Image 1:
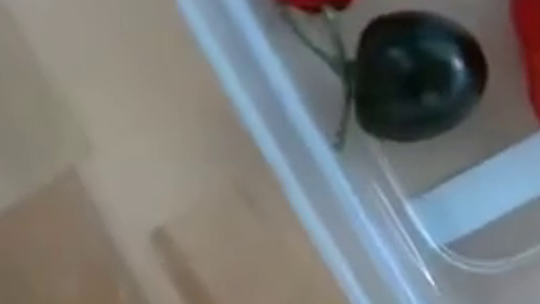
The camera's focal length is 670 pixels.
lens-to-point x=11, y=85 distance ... 6.0 inches.
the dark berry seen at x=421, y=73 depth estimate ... 5.3 inches.
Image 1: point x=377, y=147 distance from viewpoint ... 5.9 inches.
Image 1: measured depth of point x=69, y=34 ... 6.1 inches.
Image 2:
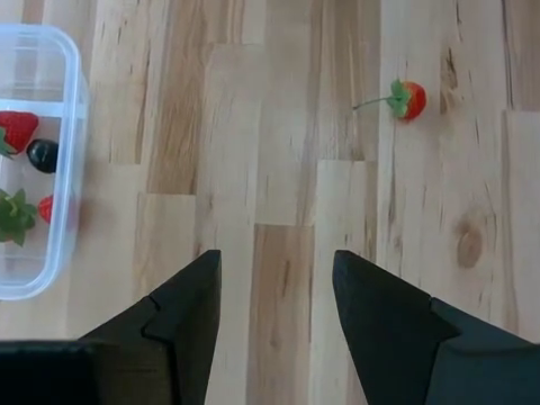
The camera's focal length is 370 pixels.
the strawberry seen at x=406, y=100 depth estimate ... 10.1 inches.
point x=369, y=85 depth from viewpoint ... 11.1 inches.
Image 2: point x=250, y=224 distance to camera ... 10.4 inches.
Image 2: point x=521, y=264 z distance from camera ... 10.4 inches.
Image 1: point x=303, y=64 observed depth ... 6.0 inches.
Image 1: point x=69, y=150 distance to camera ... 6.0 inches.
